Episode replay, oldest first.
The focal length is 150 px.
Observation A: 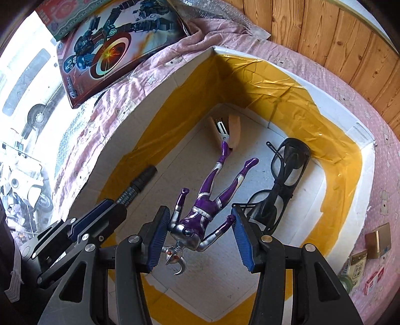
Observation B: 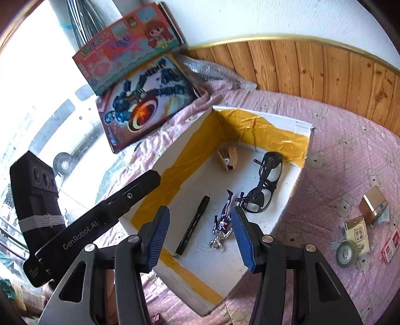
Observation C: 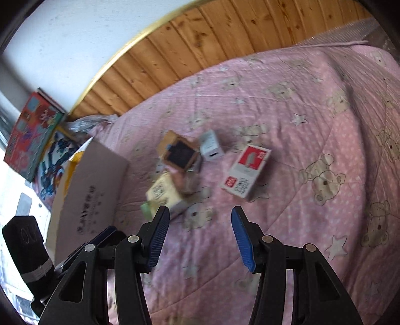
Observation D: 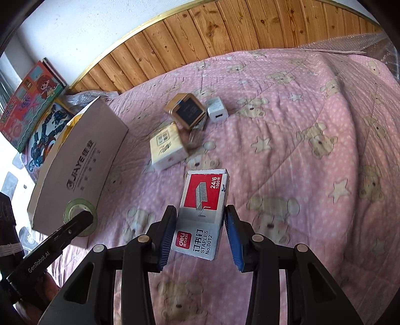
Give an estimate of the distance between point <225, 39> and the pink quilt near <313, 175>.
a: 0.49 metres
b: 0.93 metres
a
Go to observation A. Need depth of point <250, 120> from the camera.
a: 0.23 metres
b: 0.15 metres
a
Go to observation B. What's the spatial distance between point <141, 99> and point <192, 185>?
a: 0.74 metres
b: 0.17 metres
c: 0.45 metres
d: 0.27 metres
c
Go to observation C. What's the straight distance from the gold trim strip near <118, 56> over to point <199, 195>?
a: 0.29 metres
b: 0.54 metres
b
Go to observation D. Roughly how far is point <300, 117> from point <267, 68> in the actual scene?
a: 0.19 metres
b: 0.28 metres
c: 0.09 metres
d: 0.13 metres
a
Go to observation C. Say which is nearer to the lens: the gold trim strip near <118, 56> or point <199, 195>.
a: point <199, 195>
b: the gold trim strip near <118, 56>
a
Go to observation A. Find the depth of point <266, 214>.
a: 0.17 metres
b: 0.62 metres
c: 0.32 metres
a
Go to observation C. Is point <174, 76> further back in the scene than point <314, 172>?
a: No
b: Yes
b
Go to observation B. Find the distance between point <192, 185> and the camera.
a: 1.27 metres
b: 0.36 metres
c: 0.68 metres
b
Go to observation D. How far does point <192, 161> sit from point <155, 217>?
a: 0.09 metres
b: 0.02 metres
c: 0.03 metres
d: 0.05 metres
a
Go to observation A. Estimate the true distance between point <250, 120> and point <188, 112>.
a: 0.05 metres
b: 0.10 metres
b
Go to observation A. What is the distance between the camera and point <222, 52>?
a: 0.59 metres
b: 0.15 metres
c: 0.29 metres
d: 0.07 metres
b
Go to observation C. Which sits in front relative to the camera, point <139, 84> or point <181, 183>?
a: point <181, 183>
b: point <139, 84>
a
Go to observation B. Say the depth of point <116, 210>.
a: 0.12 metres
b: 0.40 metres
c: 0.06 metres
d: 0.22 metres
a
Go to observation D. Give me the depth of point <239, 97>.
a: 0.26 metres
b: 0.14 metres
a
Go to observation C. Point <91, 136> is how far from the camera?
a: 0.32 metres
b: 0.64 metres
b
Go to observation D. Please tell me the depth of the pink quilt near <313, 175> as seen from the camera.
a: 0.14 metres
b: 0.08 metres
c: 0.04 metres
a
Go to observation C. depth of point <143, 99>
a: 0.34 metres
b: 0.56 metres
b
